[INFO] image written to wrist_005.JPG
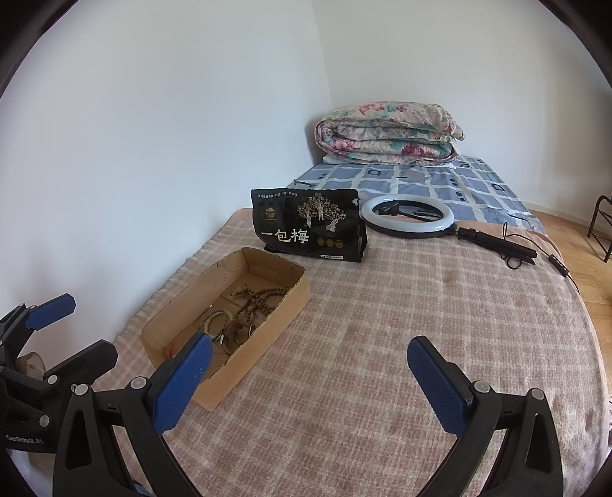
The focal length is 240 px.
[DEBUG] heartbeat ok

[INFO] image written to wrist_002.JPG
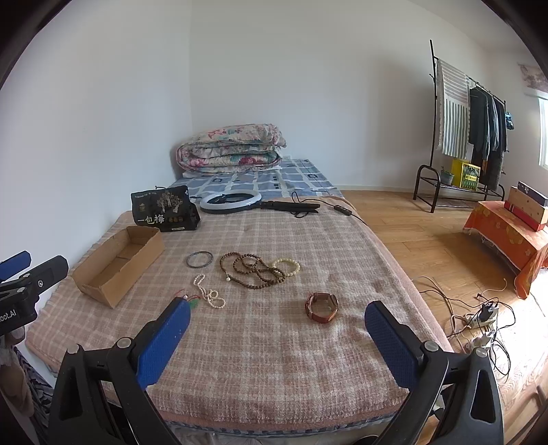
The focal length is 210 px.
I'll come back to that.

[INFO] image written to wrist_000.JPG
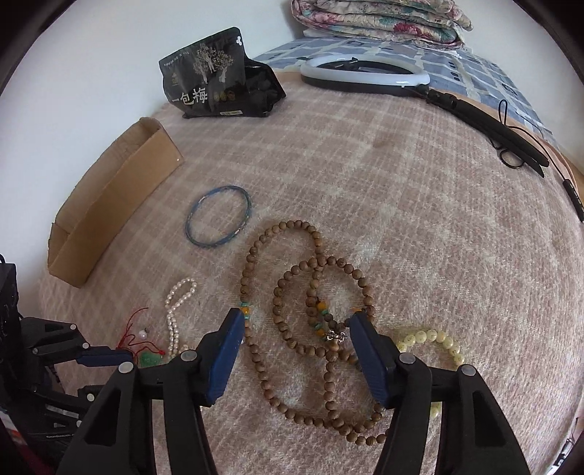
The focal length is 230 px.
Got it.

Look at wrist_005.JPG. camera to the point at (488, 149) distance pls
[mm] 1124mm.
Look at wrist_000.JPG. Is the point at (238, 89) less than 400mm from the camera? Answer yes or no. Yes.
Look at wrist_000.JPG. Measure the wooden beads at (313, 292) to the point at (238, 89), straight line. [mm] 281mm.
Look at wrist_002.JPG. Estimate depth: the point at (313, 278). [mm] 434mm.
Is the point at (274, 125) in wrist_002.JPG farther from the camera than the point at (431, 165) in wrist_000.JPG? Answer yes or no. Yes.
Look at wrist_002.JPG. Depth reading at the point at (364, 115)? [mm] 1577mm.
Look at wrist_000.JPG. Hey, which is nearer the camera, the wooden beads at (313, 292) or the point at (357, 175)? The wooden beads at (313, 292).
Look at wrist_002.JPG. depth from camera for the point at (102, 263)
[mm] 451mm.
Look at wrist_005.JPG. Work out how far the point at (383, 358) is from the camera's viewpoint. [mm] 275mm.
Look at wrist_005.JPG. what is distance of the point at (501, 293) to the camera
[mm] 311mm.
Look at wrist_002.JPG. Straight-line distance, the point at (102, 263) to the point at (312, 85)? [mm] 1891mm.
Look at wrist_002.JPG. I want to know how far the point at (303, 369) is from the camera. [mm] 261mm.
